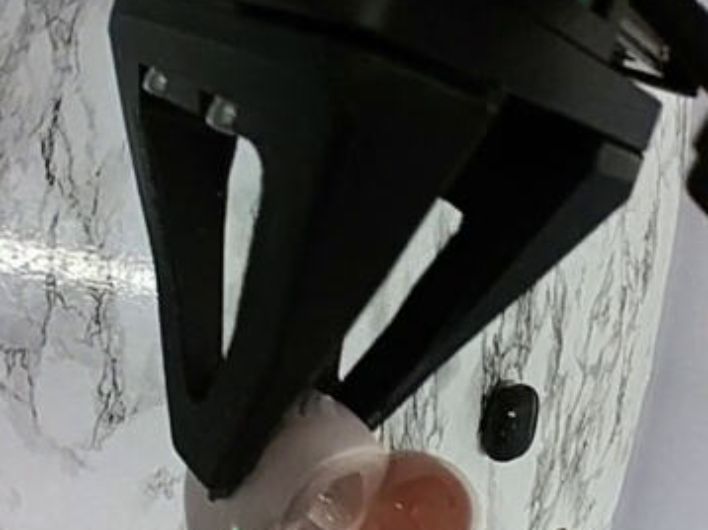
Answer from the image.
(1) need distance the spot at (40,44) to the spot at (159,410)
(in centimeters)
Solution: About 15.0 cm.
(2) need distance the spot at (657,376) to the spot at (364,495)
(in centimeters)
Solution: About 67.9 cm.
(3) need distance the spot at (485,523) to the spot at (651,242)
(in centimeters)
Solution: About 32.5 cm.
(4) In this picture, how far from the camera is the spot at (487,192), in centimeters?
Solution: I'd say 10.3 cm.
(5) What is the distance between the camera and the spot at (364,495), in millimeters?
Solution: Roughly 110 mm.
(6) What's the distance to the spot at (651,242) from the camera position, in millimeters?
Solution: That's 621 mm.
